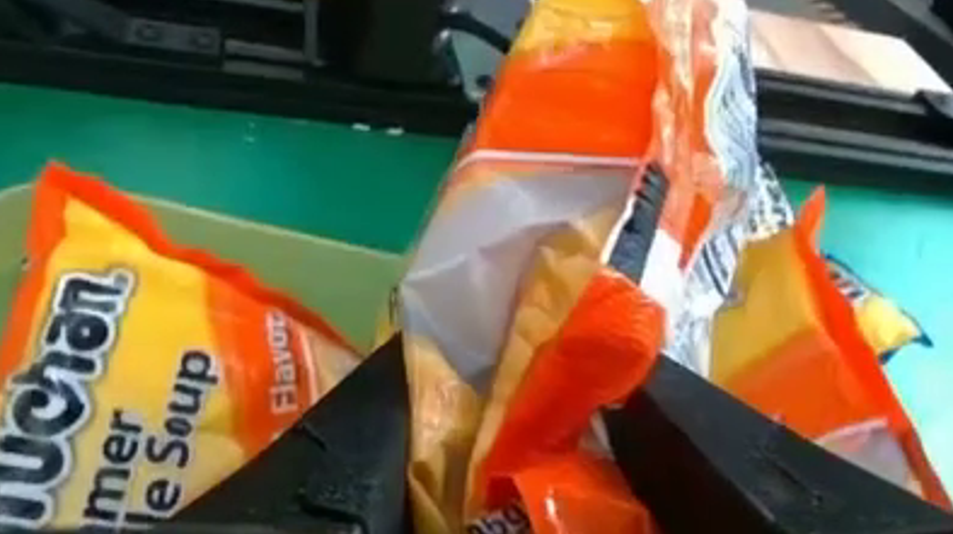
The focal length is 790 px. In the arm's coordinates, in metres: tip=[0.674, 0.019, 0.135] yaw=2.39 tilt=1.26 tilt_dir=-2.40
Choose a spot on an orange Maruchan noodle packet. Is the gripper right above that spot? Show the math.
Orange Maruchan noodle packet: at (651, 122)
Where the gripper would land: (527, 366)
Error right in the picture ~ 0.004 m
Error up in the picture ~ 0.007 m
Picture right, in the arm's axes = (cos(yaw), sin(yaw)) = (cos(2.39), sin(2.39)) = (-0.731, 0.683)
Picture up, in the arm's axes = (-sin(yaw), cos(yaw)) = (-0.683, -0.731)
Move = error right * picture right + error up * picture up = 0.004 * (-0.731, 0.683) + 0.007 * (-0.683, -0.731) = (-0.008, -0.002) m
Target = tip + move = (0.674, 0.019) + (-0.008, -0.002) = (0.666, 0.017) m
Distance to move = sqrt((-0.008)**2 + (-0.002)**2) = 0.008 m
Lined up (within 0.02 m)? 0.008 < 0.02, so yes
